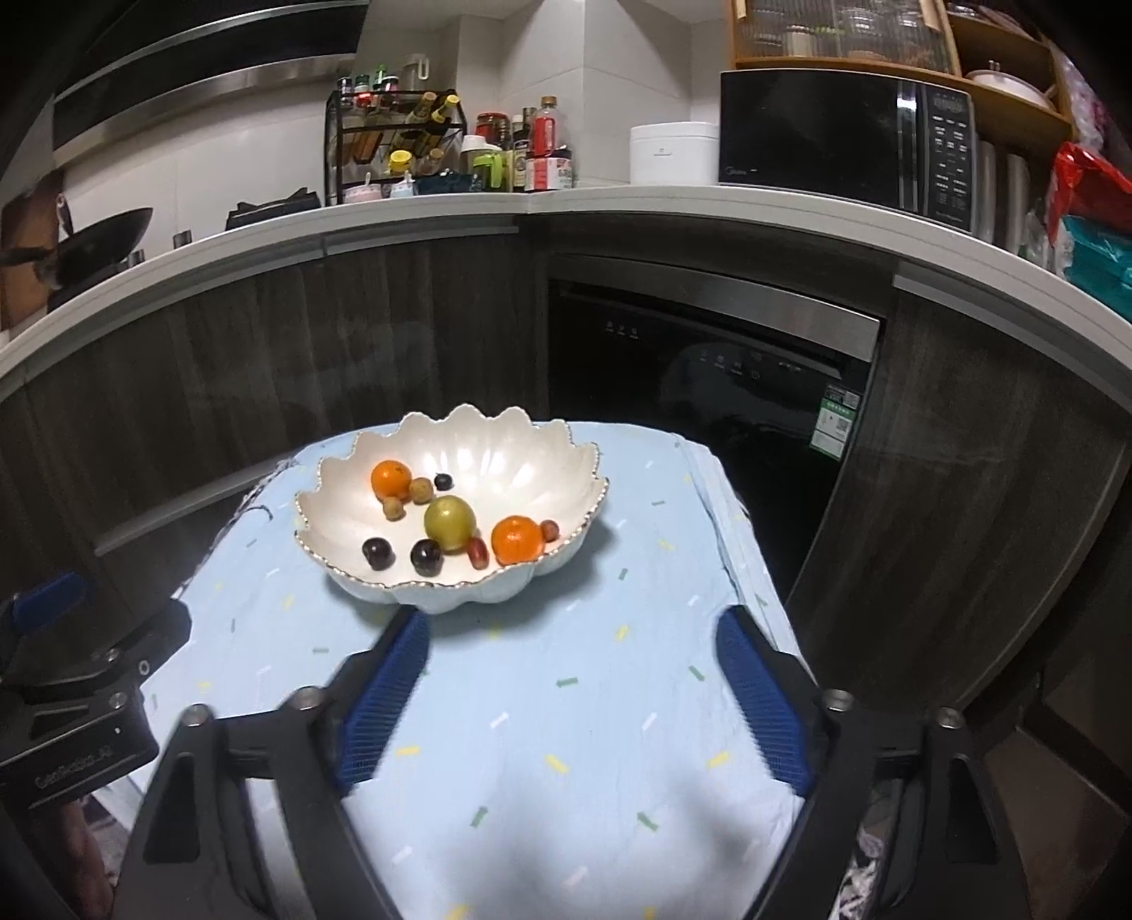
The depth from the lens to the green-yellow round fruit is 364 millimeters.
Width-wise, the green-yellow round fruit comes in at 46 millimeters.
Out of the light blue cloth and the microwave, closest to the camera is the light blue cloth.
